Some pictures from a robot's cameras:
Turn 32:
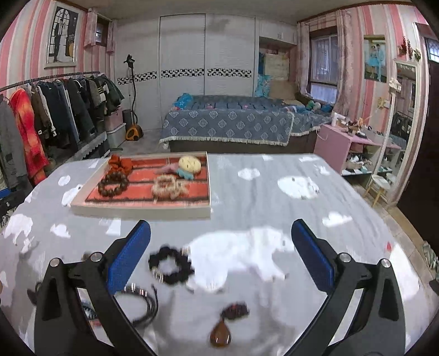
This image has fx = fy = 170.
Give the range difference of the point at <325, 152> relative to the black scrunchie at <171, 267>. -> 1.42 metres.
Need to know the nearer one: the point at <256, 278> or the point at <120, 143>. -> The point at <256, 278>.
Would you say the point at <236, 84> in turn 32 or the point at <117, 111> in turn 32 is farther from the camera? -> The point at <236, 84> in turn 32.
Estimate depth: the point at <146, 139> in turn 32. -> 3.00 metres.
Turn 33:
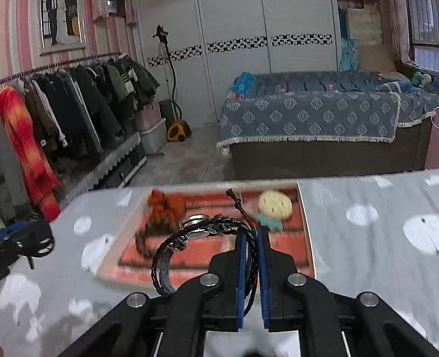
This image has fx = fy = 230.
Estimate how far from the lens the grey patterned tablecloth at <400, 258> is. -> 0.25 metres.
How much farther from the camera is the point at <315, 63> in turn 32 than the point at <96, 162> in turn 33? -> 0.80 metres.
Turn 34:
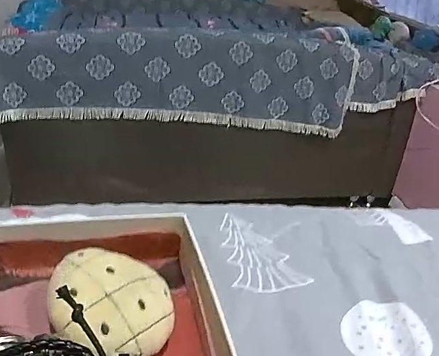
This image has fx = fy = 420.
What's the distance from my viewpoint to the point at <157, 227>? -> 0.25 metres.
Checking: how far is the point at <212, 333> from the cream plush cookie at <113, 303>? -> 0.05 metres.
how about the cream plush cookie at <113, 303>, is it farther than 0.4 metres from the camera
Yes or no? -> No.
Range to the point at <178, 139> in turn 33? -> 3.32 metres.
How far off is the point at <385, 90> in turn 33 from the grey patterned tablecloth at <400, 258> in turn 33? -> 2.29 metres.
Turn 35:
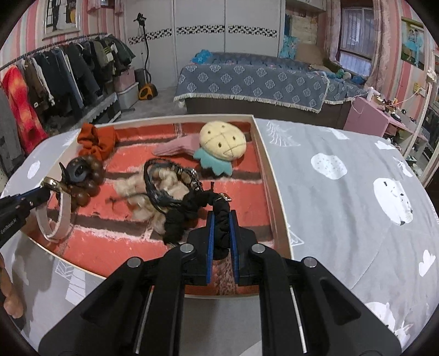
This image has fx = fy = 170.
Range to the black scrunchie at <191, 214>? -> 0.13 metres.
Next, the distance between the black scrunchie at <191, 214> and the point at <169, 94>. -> 3.16 metres.
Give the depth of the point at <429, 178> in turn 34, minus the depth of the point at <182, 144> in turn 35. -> 1.47 metres.
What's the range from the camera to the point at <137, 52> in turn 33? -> 3.26 metres.
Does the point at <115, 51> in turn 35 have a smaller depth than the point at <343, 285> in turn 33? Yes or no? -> No.
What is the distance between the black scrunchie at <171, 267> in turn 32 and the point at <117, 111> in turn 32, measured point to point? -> 3.19 metres.
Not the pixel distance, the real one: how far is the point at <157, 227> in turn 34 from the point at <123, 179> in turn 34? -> 1.28 metres.
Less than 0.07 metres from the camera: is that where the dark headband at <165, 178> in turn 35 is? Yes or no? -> No.
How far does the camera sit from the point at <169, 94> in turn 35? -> 2.77 metres.
